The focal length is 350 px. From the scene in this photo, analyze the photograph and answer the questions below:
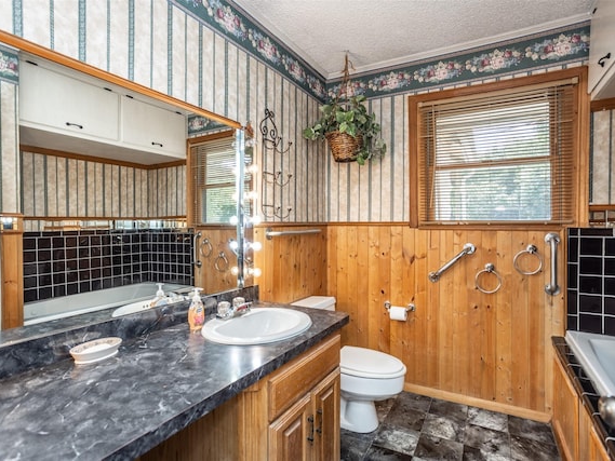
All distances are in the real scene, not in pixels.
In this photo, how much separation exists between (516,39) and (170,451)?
302 cm

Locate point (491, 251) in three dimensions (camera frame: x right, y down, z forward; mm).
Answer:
(1253, 140, 2391)

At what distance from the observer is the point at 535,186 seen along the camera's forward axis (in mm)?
2279

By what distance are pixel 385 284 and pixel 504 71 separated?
170 centimetres

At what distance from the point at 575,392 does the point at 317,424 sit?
1194 mm

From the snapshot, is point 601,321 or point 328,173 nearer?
point 601,321

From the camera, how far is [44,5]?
117 cm

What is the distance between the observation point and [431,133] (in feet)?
8.44

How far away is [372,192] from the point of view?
2.80m

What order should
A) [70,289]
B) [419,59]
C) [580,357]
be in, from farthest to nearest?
[419,59] → [580,357] → [70,289]

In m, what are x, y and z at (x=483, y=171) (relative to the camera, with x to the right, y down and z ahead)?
(1.22, -0.41, 2.42)

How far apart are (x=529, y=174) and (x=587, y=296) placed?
817mm

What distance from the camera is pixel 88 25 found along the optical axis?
129 cm

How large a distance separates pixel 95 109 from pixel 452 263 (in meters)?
2.28

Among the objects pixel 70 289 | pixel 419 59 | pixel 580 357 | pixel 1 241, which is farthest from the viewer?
pixel 419 59

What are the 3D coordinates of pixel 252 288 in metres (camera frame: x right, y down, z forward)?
(-0.34, 0.36, 2.13)

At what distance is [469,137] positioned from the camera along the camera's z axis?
8.07 ft

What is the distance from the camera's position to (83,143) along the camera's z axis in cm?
129

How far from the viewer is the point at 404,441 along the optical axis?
2.06m

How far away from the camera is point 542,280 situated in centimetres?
226

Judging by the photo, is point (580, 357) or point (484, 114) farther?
point (484, 114)

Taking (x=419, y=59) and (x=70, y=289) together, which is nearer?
(x=70, y=289)

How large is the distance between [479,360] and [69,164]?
264cm
